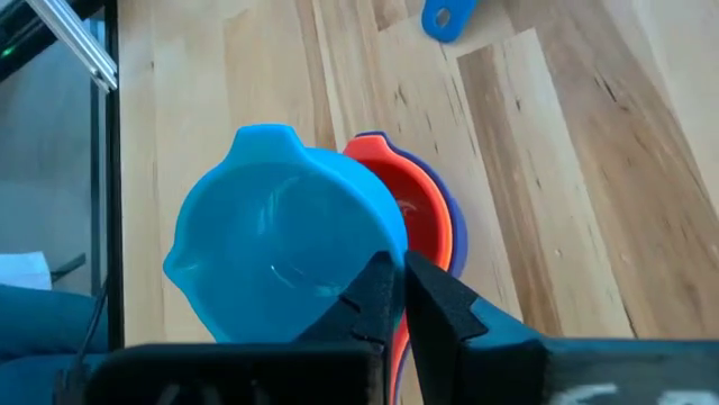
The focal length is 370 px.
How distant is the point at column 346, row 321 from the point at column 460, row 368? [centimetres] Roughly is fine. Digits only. 2
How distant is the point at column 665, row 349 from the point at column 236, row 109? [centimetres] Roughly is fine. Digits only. 30
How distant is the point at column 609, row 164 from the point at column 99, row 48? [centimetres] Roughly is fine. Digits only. 45
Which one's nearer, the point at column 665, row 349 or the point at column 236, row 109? point at column 665, row 349
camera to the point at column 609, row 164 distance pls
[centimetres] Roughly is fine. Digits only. 18
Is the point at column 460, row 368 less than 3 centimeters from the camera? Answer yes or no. no
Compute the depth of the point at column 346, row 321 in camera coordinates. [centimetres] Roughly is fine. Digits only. 6
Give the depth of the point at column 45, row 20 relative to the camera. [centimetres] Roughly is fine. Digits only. 34
